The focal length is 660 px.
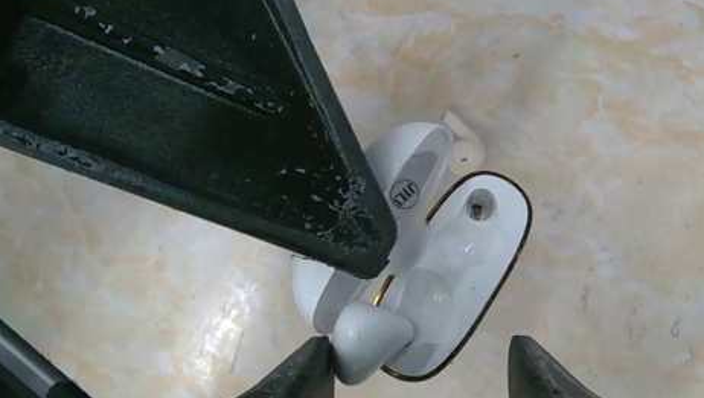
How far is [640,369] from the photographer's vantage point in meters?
0.255

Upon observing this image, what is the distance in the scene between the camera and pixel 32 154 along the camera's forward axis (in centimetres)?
11.5

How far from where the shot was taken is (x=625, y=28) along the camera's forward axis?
0.292 m

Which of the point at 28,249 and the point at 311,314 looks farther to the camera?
the point at 28,249

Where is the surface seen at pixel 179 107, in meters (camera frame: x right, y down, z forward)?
(-0.030, -0.016, 0.124)

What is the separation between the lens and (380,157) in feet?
0.469

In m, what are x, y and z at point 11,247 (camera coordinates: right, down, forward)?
(-0.169, 0.026, 0.354)

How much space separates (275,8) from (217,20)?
1.0 centimetres

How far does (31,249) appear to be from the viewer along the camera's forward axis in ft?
1.152

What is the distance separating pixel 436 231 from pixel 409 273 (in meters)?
0.012

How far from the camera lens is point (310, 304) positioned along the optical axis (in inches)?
5.41

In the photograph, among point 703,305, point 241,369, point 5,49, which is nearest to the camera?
point 5,49

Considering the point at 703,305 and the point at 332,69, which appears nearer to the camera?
the point at 703,305

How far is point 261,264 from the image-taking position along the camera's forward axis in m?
0.314

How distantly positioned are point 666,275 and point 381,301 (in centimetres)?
16.9

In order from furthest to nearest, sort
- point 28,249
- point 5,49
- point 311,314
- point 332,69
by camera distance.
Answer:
point 28,249 > point 332,69 > point 311,314 > point 5,49

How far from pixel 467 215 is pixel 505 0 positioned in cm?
19.2

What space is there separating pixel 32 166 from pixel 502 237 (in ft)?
0.954

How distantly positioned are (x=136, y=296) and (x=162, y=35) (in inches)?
9.07

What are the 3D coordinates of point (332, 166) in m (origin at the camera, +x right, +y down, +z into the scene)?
(-0.003, -0.006, 0.130)

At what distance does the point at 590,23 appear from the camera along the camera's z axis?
0.297 metres

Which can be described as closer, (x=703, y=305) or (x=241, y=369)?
(x=703, y=305)

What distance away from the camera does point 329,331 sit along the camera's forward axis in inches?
5.58
